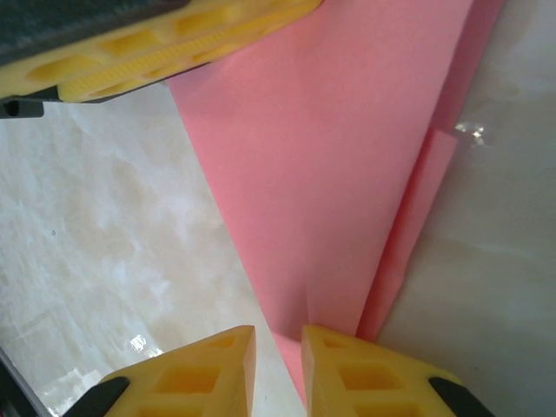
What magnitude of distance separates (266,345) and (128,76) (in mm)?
84

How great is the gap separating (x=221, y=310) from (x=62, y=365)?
180mm

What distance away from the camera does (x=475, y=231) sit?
6.6 cm

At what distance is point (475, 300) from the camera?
0.223 ft

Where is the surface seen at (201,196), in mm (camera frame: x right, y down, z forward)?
(-25, -5, 110)

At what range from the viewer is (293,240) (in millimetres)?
91

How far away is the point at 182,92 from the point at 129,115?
0.03 meters

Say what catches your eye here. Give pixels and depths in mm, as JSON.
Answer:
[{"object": "sheet", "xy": [321, 173], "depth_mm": 81}]

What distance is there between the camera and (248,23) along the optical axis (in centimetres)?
6.2

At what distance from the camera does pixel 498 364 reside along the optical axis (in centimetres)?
6.8

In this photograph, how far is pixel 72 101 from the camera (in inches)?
2.89

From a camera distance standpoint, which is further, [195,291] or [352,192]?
[195,291]

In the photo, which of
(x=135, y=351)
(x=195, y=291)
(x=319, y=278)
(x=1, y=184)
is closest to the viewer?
(x=319, y=278)

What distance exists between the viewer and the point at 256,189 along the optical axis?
95mm

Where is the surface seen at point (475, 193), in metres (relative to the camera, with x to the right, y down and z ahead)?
(0.037, -0.004, 0.064)

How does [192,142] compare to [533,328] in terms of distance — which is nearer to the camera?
[533,328]

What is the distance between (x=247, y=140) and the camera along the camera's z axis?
3.66 inches

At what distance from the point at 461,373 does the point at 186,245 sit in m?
0.09
